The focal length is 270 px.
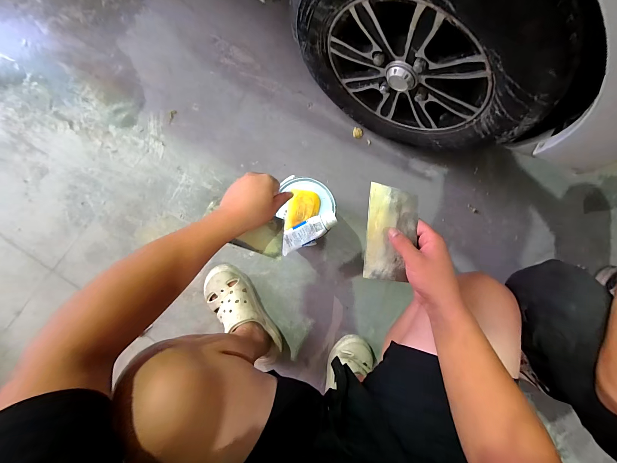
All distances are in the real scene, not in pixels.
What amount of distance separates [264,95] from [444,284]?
656mm

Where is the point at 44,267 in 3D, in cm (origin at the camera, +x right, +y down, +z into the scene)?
(-68.5, 9.4, 69.3)

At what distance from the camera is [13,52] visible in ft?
2.230

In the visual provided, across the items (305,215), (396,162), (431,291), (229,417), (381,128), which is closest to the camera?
(229,417)

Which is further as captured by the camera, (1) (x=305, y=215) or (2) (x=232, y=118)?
(2) (x=232, y=118)

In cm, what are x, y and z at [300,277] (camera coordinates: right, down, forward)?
(-2.3, 12.9, 75.5)

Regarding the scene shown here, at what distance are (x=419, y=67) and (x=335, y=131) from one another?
310 millimetres

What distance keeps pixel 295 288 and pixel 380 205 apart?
1.371 feet

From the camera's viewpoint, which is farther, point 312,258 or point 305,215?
point 312,258

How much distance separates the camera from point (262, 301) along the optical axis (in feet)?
2.462

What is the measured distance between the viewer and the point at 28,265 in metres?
0.682

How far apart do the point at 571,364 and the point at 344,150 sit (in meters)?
0.639

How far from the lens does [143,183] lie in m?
0.713

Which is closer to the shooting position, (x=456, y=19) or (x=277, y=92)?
(x=456, y=19)

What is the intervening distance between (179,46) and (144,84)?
0.454 feet

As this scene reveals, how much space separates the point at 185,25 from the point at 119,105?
0.274 m

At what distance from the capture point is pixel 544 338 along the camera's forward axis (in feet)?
1.430

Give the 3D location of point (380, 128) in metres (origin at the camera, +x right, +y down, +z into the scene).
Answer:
(0.189, -0.271, 0.701)

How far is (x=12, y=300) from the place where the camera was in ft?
2.233

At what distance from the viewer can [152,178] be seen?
2.346ft

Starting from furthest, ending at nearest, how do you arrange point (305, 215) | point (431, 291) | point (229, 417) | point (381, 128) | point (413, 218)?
point (381, 128), point (305, 215), point (413, 218), point (431, 291), point (229, 417)

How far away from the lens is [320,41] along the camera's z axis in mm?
526

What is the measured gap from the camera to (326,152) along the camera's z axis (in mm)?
758
